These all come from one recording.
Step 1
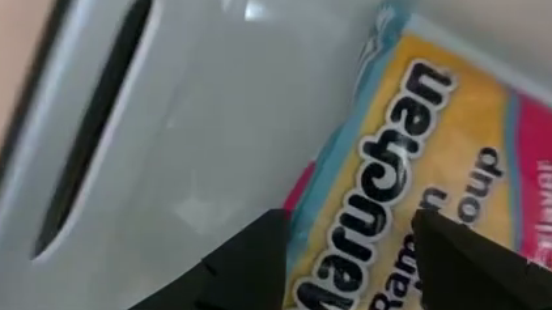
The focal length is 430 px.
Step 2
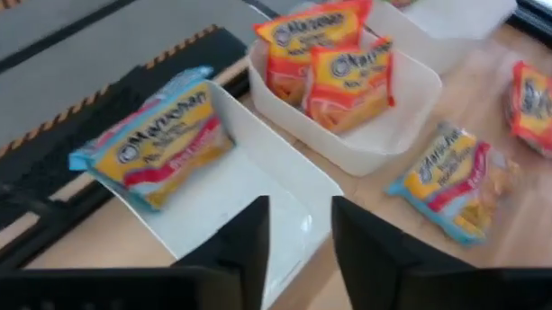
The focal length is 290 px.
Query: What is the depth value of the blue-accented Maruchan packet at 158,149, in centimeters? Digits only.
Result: 25.7
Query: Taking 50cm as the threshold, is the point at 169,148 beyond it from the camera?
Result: No.
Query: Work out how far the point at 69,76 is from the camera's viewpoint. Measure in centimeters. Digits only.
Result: 130.7
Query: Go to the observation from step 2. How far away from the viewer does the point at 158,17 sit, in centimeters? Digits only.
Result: 153.0
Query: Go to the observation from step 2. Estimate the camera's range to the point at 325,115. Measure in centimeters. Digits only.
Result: 33.0
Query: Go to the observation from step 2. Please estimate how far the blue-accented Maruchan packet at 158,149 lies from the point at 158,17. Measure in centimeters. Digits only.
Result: 154.8
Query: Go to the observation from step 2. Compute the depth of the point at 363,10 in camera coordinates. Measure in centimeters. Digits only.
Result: 34.3
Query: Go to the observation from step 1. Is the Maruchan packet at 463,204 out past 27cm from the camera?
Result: No.
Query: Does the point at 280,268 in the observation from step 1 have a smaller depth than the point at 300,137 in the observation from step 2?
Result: Yes.
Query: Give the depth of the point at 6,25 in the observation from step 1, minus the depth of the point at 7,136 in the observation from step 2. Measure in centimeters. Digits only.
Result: -102.1
